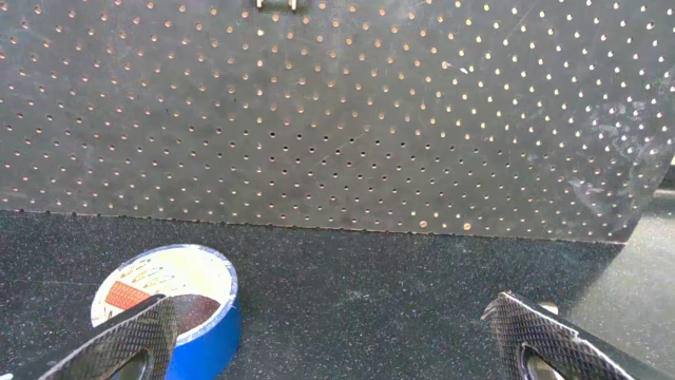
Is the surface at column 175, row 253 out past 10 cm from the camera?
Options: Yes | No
Yes
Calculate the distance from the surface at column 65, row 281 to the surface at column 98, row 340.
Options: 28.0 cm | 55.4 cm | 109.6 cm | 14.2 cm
28.0 cm
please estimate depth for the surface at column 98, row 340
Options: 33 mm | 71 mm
71 mm
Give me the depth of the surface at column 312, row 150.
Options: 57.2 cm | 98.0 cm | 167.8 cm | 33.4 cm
33.4 cm
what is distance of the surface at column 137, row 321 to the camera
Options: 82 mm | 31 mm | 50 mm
82 mm
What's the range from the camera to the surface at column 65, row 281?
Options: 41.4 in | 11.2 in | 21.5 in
11.2 in
